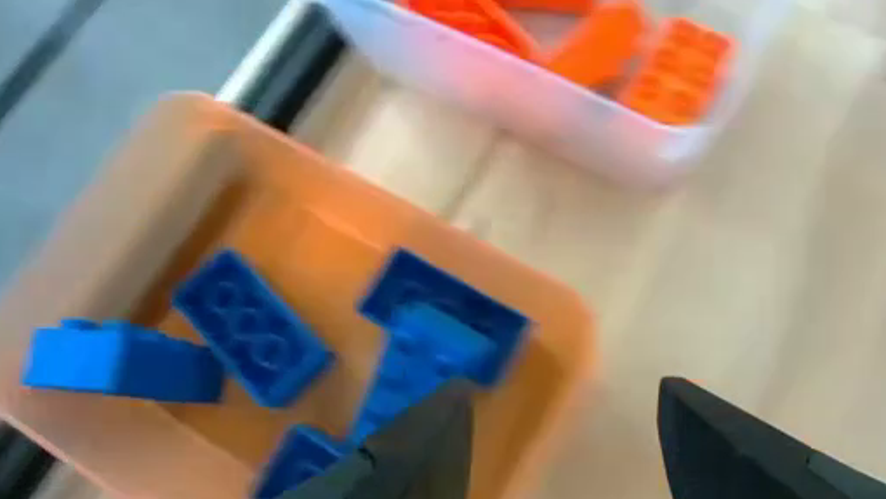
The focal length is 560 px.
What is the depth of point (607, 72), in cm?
24.8
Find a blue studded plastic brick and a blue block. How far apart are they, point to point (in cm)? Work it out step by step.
Blue studded plastic brick: at (308, 451), depth ≈ 21.4 cm
Blue block: at (273, 353), depth ≈ 22.3 cm
Gap in the image plane ≈ 4.0 cm
Depth gap = 22.3 − 21.4 = 0.9 cm
Straight-line distance = √(gap in the image plane² + depth gap²) = √(4.0² + 0.9²) = 4.1 cm
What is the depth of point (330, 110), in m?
0.27
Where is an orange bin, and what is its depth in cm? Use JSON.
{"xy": [209, 186], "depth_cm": 24.4}
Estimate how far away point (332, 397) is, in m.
0.24
